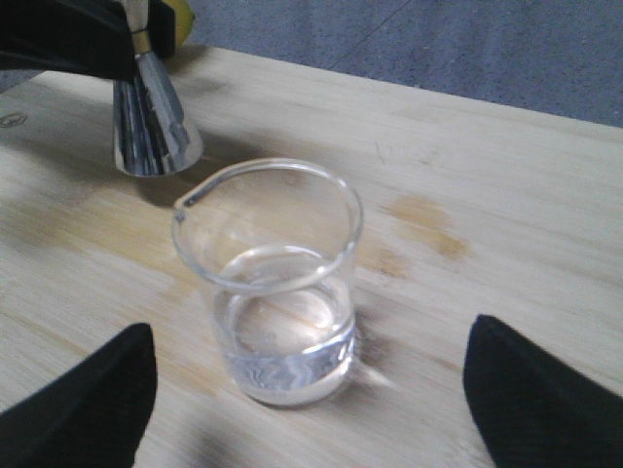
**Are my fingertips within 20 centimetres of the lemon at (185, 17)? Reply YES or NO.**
NO.

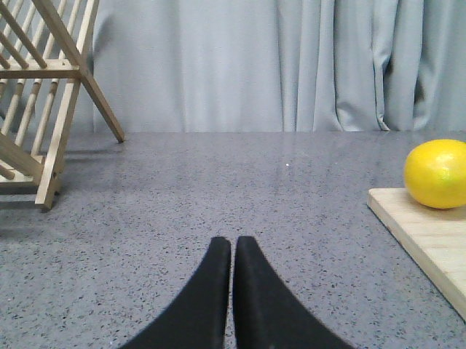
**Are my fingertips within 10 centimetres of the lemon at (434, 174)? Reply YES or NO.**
NO.

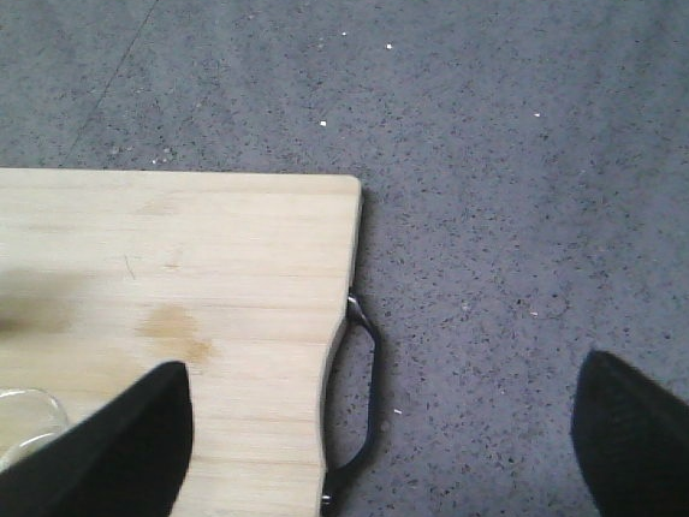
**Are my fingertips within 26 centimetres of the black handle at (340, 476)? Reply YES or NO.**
YES.

